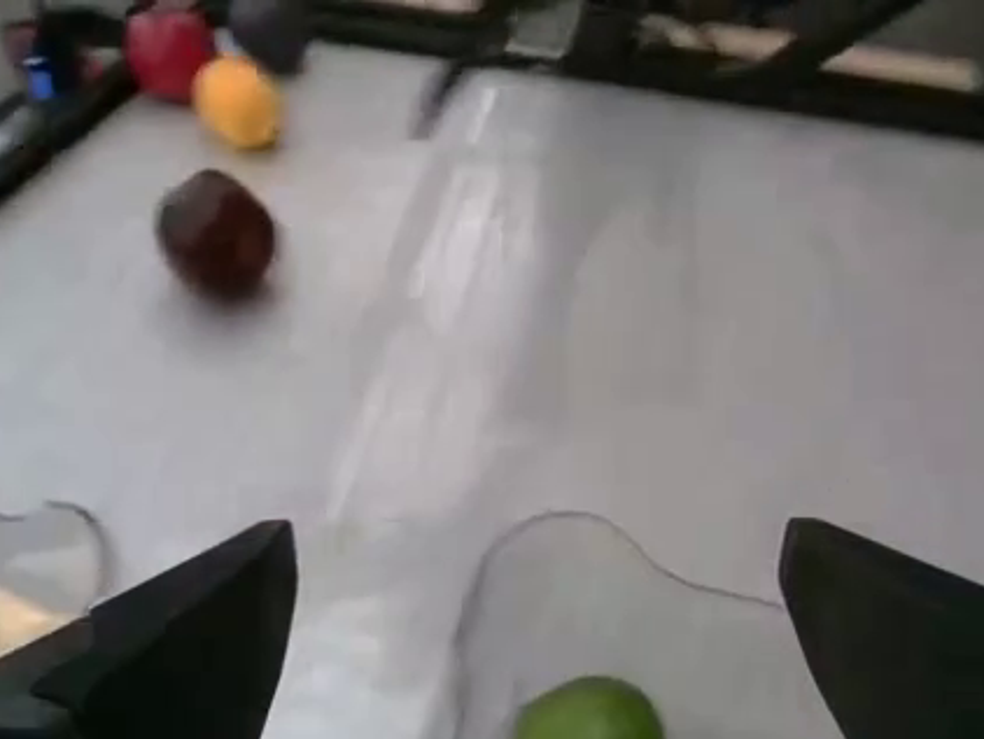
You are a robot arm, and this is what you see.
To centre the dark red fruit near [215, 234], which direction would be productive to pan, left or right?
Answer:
left
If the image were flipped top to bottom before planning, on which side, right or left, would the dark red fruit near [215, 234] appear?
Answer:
left
